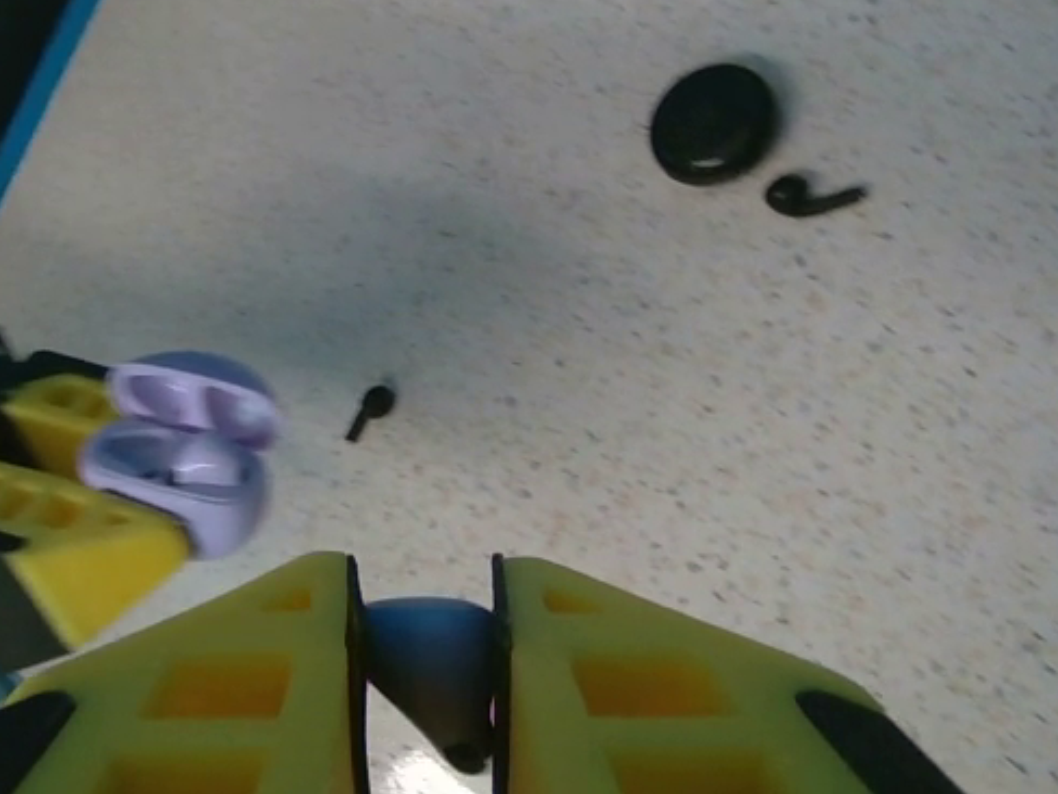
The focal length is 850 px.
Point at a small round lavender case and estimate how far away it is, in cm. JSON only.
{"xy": [194, 430], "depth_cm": 22.0}
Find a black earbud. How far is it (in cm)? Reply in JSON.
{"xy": [788, 196], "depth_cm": 30.3}
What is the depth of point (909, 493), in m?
0.259
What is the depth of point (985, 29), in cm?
29.0
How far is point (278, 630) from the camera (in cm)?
7.2
